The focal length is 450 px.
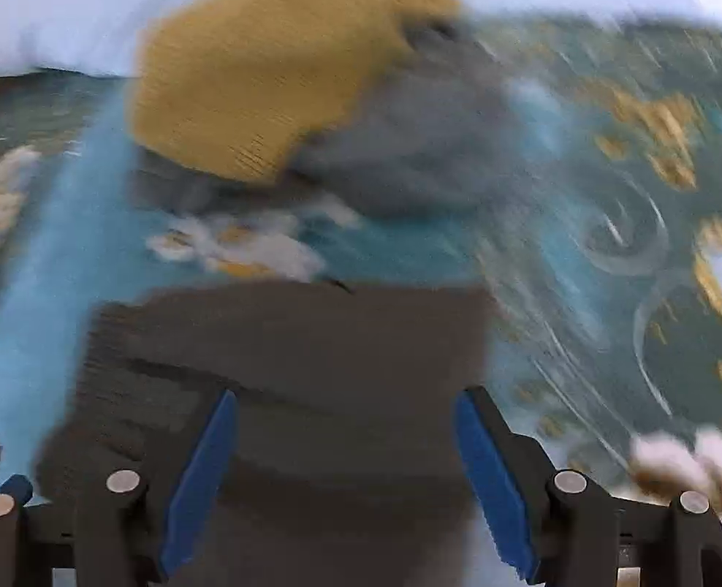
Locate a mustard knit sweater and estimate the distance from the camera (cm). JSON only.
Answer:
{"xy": [275, 66], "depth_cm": 31.8}

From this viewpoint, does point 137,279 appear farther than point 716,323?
Yes

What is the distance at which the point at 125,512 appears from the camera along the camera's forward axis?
0.066 meters

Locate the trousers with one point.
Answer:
(304, 366)

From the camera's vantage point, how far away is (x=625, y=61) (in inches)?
14.14

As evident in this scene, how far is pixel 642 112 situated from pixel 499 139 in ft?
0.583

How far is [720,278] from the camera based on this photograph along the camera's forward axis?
25.3 cm

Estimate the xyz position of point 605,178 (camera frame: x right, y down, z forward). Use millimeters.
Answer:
(195, -89, 311)

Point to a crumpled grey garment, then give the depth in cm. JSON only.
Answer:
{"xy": [421, 154], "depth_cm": 30.5}

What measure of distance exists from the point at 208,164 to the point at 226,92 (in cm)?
6.0

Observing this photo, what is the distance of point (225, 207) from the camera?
0.393 m

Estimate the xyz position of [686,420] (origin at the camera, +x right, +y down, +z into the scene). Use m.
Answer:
(0.207, 0.083, 0.223)

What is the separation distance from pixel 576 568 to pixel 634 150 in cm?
36.3

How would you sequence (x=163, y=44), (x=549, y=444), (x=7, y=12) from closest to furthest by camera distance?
(x=549, y=444) < (x=163, y=44) < (x=7, y=12)

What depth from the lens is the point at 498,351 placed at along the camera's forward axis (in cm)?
27.3

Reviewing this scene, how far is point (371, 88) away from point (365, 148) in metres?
0.061

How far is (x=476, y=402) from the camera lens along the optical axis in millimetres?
106

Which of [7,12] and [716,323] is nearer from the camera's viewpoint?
[716,323]

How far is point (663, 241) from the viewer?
0.278m

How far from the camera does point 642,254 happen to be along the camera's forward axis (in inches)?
10.93
